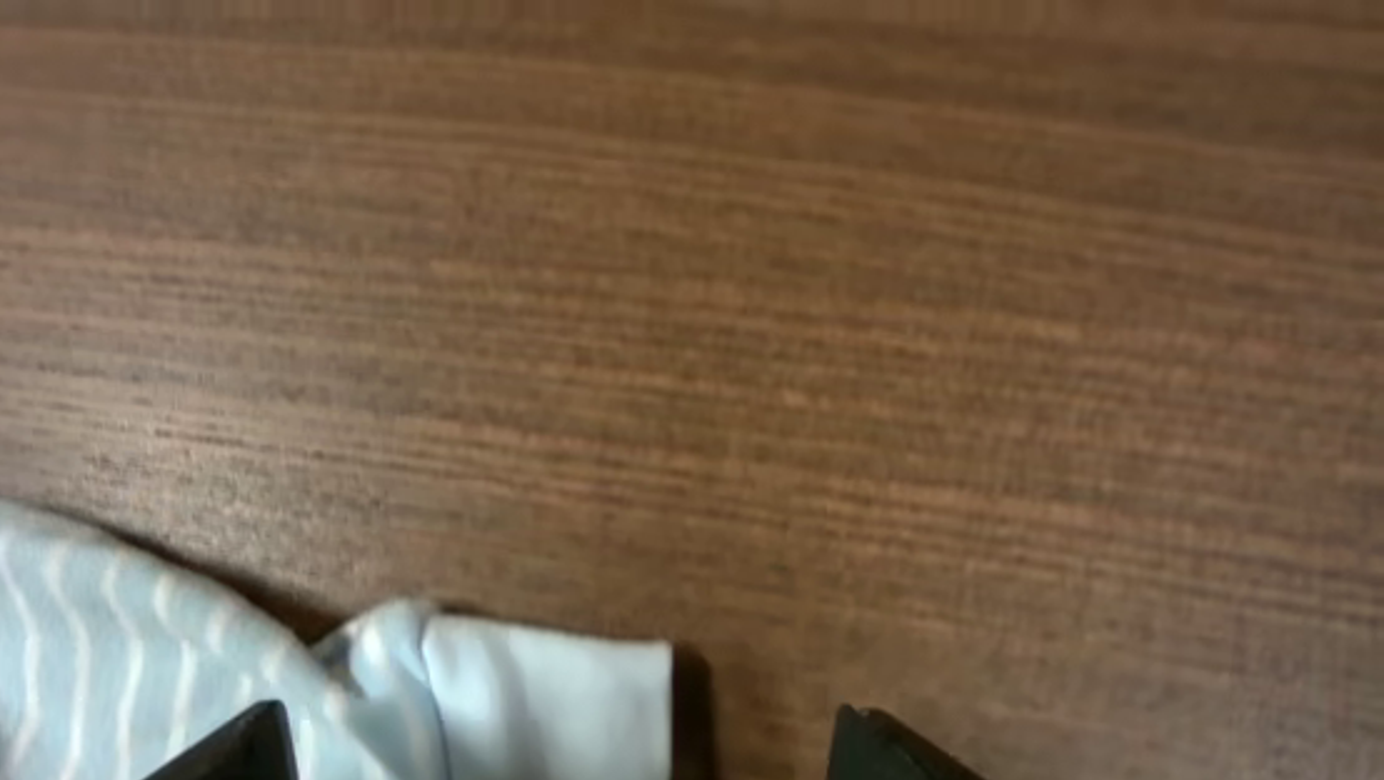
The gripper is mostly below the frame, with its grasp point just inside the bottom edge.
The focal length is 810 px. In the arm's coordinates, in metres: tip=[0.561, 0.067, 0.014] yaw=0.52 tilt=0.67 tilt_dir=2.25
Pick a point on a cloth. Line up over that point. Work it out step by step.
Cloth: pixel (21, 661)
Going straight down, the gripper lands at: (598, 726)
Error right in the picture ≈ -0.095 m
Error up in the picture ≈ 0.007 m
Picture right, in the arm's axes = (cos(yaw), sin(yaw)) = (cos(0.52), sin(0.52)) = (0.868, 0.497)
Picture up, in the arm's axes = (-sin(yaw), cos(yaw)) = (-0.497, 0.868)
Move = error right * picture right + error up * picture up = -0.095 * (0.868, 0.497) + 0.007 * (-0.497, 0.868) = (-0.086, -0.041) m
New position = tip + move = (0.561, 0.067) + (-0.086, -0.041) = (0.475, 0.026) m
Length of the move = sqrt((-0.086)^2 + (-0.041)^2) = 0.095 m
Lined up already (within 0.02 m)? 0.095 >= 0.02, so no
